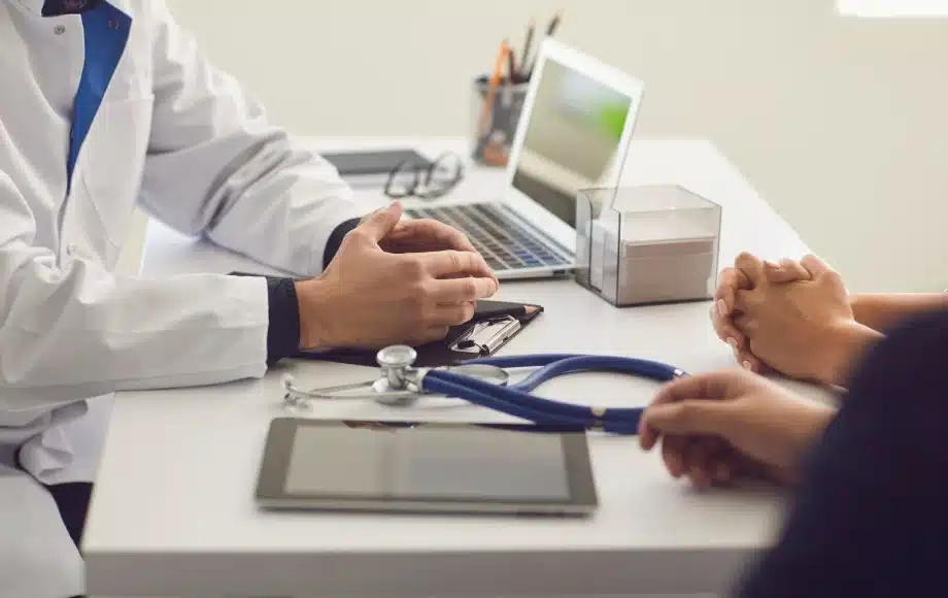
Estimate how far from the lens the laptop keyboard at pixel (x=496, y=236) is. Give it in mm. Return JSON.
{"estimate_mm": 1841}
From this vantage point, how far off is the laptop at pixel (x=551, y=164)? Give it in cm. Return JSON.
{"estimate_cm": 186.5}
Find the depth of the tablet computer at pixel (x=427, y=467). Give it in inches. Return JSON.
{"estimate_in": 51.9}
